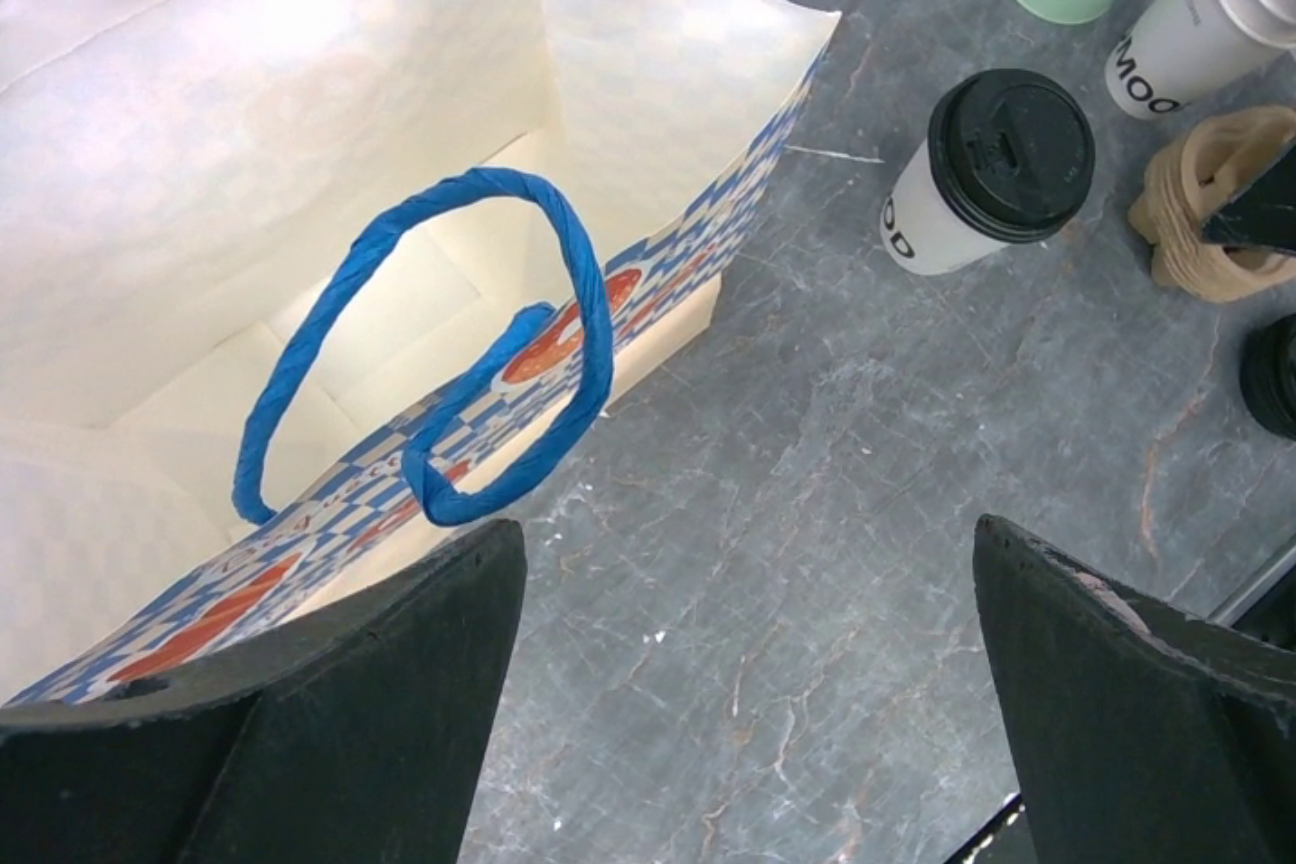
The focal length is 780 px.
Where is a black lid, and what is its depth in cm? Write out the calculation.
Location: (1011, 136)
Edge pixels: (1012, 69), (1012, 241)
Size in the image = 241 - 69 = 172 px
Real size: about 8.6 cm
Distance from the camera = focal length * real size / size in the image = 780 * 8.6 / 172 = 39.0 cm
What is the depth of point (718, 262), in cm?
34.3
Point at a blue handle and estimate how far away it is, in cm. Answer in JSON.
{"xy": [452, 507], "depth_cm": 12.5}
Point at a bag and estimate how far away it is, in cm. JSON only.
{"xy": [208, 131], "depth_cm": 25.0}
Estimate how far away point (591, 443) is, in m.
0.439
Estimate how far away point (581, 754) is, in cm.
41.9
